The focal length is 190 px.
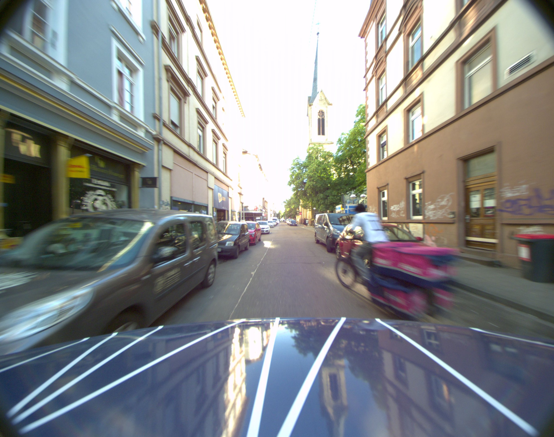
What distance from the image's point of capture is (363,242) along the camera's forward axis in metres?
3.27

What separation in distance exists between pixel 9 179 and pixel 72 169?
1.09 meters

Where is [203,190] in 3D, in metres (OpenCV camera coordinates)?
(-5.05, -2.07, 13.13)

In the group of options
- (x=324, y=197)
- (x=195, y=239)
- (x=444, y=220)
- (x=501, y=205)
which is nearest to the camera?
(x=195, y=239)

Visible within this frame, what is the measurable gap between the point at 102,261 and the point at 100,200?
17.9 ft

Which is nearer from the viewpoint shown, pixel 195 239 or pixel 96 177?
pixel 195 239

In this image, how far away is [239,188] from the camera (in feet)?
83.1

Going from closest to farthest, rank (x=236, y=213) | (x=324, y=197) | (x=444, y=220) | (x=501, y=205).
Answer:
(x=501, y=205) → (x=444, y=220) → (x=236, y=213) → (x=324, y=197)

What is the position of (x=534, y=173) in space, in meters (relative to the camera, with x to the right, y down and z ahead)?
(6.43, -1.19, 4.88)

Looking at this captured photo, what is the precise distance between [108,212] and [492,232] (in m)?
13.1

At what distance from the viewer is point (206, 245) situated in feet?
14.4

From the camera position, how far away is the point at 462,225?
6.94 m

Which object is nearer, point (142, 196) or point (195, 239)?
point (195, 239)

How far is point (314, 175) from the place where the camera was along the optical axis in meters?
24.2

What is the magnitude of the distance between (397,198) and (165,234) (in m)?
11.5

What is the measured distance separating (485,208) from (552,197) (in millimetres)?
1778

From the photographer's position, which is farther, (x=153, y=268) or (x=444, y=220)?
(x=444, y=220)

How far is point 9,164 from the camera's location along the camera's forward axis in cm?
398

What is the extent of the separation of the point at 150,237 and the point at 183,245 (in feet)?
2.45

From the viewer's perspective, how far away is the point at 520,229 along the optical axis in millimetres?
5138

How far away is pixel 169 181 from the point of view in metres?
9.19

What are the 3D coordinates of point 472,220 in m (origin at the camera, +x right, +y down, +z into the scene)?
(6.82, 0.01, 6.83)

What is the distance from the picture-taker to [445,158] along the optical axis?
7.55 meters
